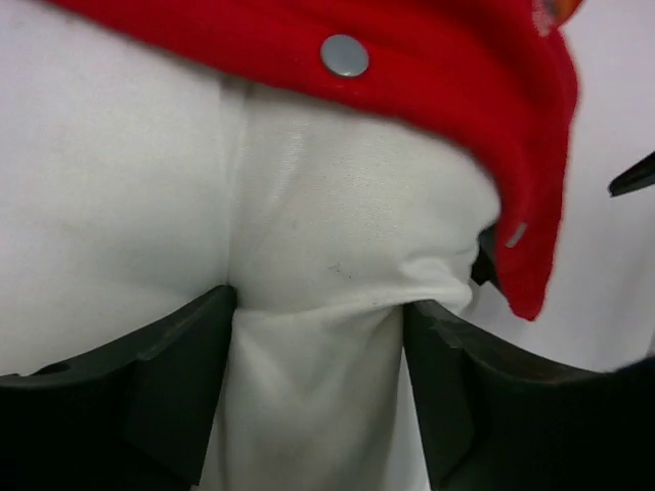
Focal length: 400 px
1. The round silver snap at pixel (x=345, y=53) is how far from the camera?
12.8 centimetres, roughly.
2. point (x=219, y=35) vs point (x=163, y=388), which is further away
Point (x=219, y=35) lies farther out.
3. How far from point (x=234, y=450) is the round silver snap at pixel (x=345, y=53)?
13.3 centimetres
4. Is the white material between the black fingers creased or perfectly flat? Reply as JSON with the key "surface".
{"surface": "creased"}
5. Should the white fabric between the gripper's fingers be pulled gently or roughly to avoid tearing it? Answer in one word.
Gently
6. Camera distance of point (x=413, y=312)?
Somewhere near 12.3 centimetres.
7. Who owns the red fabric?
I can't tell from the photo who owns the red fabric.
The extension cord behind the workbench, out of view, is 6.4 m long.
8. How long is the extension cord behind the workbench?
The extension cord is 6.4 m long.
